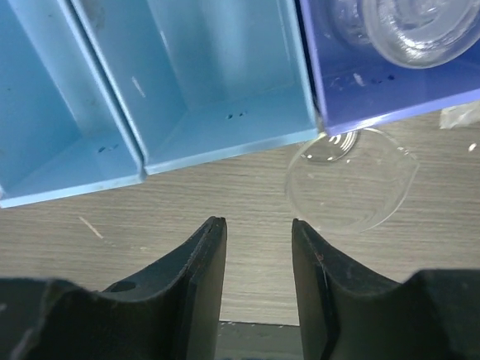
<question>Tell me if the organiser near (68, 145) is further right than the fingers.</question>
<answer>no</answer>
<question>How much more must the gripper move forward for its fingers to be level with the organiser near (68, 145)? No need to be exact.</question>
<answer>The organiser near (68, 145) is 6 cm ahead.</answer>
